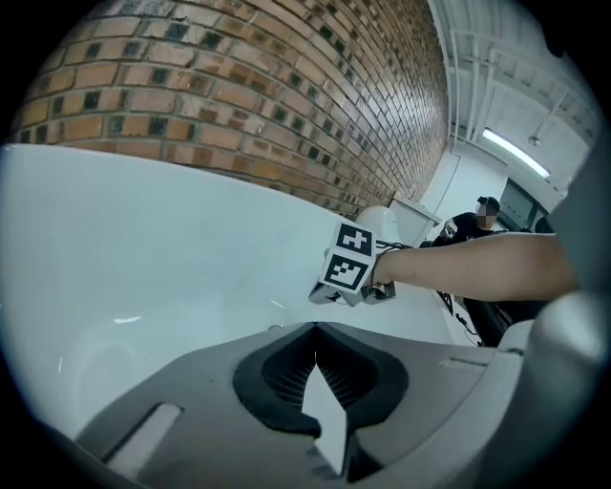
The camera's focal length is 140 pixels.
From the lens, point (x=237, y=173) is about 0.383 meters away.
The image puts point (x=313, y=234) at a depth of 0.531 meters.
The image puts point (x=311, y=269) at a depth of 0.565 meters.
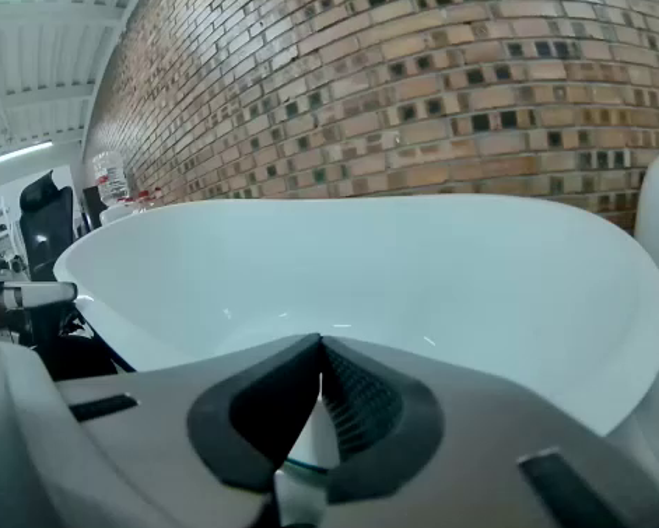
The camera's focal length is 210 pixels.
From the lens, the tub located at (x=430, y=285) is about 0.533 meters away.
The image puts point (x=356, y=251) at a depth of 0.617 meters.
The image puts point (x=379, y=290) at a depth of 0.617 meters.
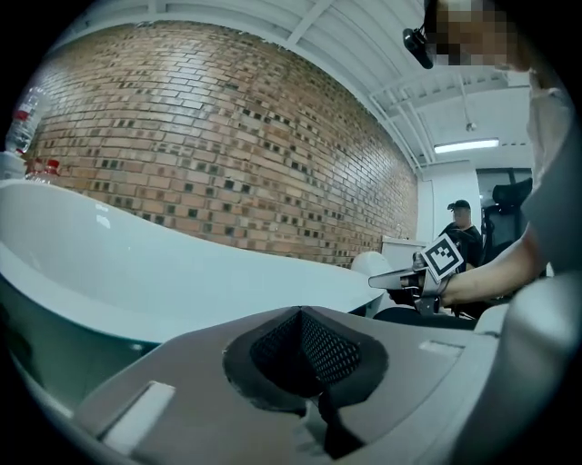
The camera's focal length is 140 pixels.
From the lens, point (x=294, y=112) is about 0.808 meters away.
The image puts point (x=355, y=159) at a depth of 1.155 meters.
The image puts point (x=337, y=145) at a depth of 1.033 meters.
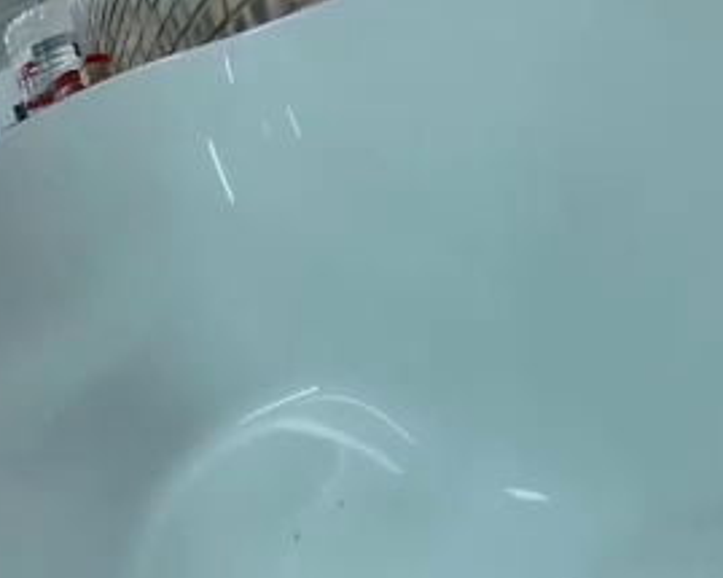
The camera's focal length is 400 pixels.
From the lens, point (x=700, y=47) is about 0.132 meters away.
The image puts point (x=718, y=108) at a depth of 0.131 meters.
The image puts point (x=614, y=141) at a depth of 0.182 meters.
